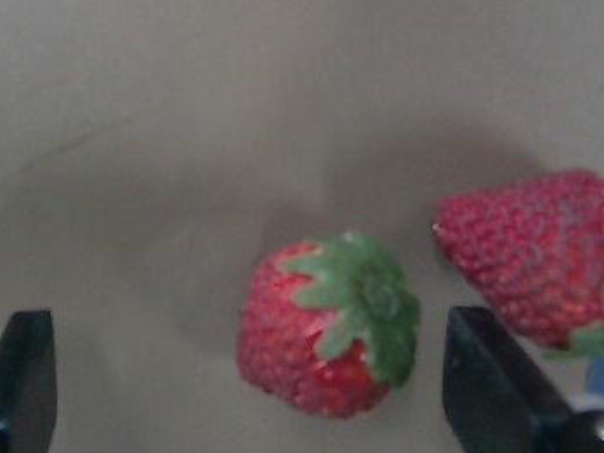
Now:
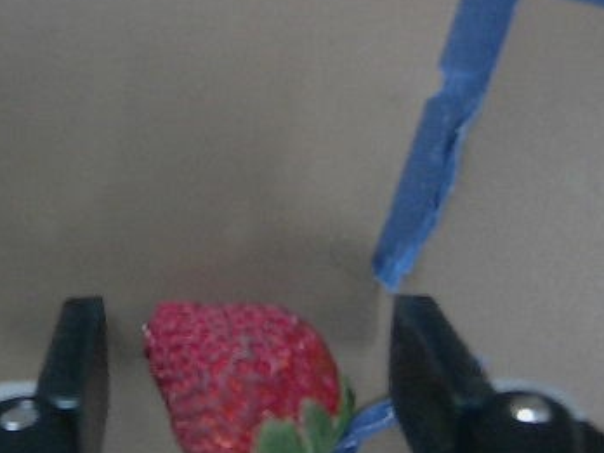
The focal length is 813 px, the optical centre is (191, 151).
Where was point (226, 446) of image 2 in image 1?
[579, 311]
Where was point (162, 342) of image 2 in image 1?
[466, 234]
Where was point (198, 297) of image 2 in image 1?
[474, 184]
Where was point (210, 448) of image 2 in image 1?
[561, 317]
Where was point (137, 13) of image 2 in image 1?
out of view
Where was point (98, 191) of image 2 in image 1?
[359, 107]
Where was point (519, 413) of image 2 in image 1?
on the gripper
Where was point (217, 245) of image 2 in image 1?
[484, 129]
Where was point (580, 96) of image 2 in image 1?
out of view
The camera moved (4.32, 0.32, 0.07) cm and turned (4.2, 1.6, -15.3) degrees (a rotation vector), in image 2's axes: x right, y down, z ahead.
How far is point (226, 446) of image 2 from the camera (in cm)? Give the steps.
Match in image 1: (579, 311)
Lens distortion: small
With the camera's turn undone = (579, 311) rotated by (-4.2, -1.6, 15.3) degrees = (496, 466)
Shift in x = 496 - 226 = 270 px
Pixels from centre = 496 - 191 = 305 px
Depth = (focal length × move right - pixels from centre × move ahead) / shift = (813 × 4.32 - 305 × 0.07) / 270 = (3512.16 - 21.35) / 270 = 3490.81 / 270 = 12.9 cm
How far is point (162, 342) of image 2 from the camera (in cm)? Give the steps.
Match in image 1: (466, 234)
Lens distortion: small
With the camera's turn undone = (466, 234) rotated by (-4.2, -1.6, 15.3) degrees = (405, 360)
Shift in x = 405 - 162 = 243 px
Pixels from centre = 405 - 191 = 214 px
Depth = (focal length × move right - pixels from centre × move ahead) / shift = (813 × 4.32 - 214 × 0.07) / 243 = (3512.16 - 14.98) / 243 = 3497.18 / 243 = 14.4 cm
